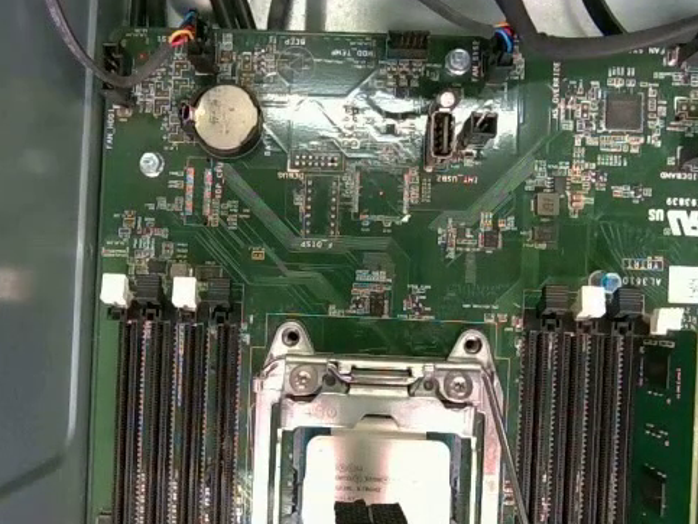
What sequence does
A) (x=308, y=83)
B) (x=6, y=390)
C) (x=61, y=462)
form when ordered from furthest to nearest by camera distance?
1. (x=308, y=83)
2. (x=61, y=462)
3. (x=6, y=390)

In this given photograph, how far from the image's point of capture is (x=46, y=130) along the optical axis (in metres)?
0.154

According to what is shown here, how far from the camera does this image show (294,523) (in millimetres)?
168

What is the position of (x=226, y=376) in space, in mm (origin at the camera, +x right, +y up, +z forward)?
(-38, -35, 173)

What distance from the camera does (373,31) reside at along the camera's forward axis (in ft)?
0.649

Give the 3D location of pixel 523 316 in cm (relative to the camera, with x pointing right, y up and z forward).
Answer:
(5.4, -1.7, 17.6)

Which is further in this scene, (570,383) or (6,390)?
(570,383)

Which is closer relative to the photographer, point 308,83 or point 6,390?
point 6,390

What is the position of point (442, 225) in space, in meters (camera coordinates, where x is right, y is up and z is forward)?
(0.029, 0.011, 0.179)

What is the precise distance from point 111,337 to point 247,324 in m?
0.043

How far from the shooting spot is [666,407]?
0.154 m

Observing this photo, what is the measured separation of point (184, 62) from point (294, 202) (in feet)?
0.186

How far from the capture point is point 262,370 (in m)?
0.172

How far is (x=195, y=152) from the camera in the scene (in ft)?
0.594

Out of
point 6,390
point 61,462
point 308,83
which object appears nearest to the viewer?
point 6,390

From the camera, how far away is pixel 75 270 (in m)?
0.170

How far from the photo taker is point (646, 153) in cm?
18.1

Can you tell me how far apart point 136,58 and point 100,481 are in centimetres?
13.4

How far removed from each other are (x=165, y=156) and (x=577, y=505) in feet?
0.547

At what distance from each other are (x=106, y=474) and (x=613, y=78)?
0.200 meters

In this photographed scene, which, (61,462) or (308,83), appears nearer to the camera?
(61,462)

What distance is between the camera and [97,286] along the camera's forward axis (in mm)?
176

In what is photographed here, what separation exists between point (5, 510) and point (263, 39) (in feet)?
0.499
